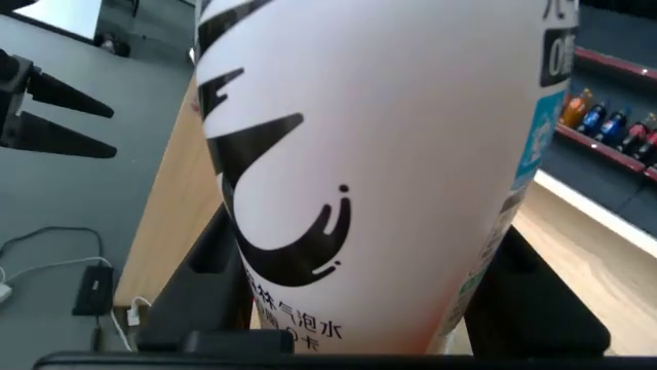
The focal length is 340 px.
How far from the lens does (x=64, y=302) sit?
1179 millimetres

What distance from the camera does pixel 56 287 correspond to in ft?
3.993

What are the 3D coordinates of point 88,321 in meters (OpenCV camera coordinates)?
(-0.831, 0.479, 1.158)

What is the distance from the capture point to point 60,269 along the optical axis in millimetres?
1284

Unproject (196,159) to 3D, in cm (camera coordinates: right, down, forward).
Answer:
(-40.3, -7.6, 103.5)

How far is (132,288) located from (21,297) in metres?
0.341

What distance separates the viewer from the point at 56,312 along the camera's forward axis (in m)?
1.138

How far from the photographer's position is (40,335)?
1058mm

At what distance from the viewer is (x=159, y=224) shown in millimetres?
1133

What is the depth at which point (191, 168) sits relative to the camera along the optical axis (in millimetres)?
1047

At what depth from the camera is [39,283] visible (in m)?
1.206

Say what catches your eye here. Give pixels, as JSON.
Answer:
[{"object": "white bottle", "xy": [380, 154]}]
